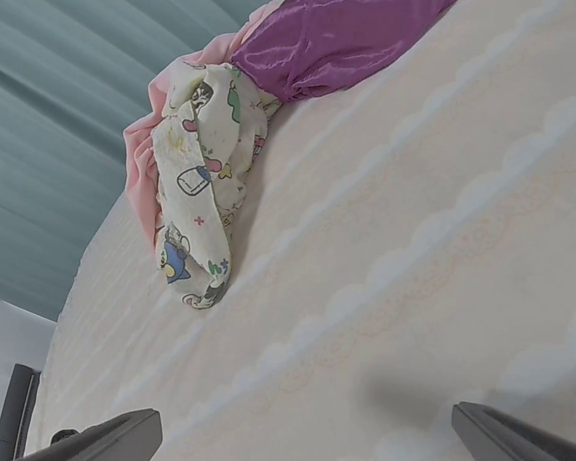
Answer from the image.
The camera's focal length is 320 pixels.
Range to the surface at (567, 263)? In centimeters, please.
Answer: Depth: 9.0 cm.
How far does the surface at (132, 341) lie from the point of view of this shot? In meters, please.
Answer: Maybe 0.367 m.
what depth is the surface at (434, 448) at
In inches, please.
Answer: Estimated at 3.7 in.
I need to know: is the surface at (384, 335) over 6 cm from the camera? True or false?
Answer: true
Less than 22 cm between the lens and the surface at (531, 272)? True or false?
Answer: true
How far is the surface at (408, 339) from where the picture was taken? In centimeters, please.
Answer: Maybe 12.5 cm.
